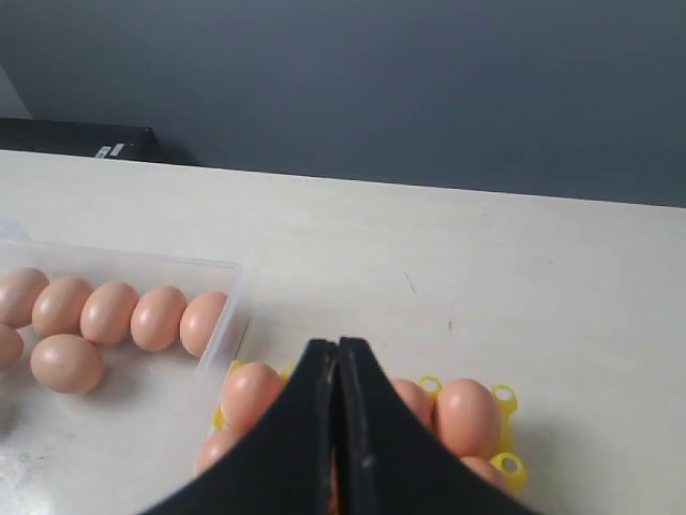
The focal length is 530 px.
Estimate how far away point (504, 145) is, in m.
0.86
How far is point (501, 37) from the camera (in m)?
0.73
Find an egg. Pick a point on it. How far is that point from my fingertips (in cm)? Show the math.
Where the fingertips would meet: pixel (339, 375), depth ≈ 12.0 cm
Egg: pixel (23, 284), depth ≈ 45.3 cm
Forward = object depth - fingertip depth = 45.3 - 12.0 = 33.3 cm
Right of the fingertips ≈ -27.0 cm
Down from the fingertips ≈ 1.1 cm
Distance = sqrt(forward^2 + right^2 + down^2) = sqrt(33.3^2 + (-27.0)^2 + 1.1^2) = 42.9 cm
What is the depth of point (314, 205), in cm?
57.7
